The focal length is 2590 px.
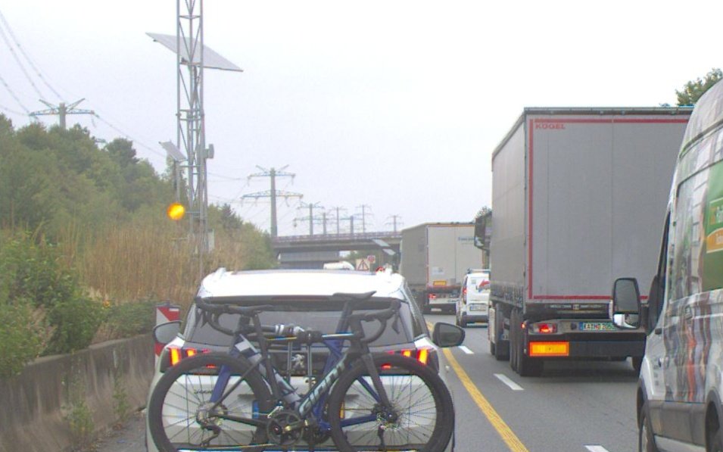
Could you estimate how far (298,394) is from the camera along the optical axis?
1387cm

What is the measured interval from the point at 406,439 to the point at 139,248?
22.7 meters

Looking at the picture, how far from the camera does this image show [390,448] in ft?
47.2

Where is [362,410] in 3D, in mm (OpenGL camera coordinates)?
(6, -1014, -14328)

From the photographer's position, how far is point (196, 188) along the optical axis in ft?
169

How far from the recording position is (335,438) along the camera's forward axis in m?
13.9

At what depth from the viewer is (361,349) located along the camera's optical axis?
14086mm

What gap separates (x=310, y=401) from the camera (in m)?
14.1

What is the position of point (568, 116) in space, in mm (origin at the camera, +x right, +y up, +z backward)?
(2958, 1560, -37195)

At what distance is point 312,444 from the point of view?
13.8m

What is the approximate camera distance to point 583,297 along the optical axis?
122 feet

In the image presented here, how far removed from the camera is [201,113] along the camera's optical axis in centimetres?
5625

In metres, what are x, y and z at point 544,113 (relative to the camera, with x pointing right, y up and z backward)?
(2.62, 1.59, -37.13)
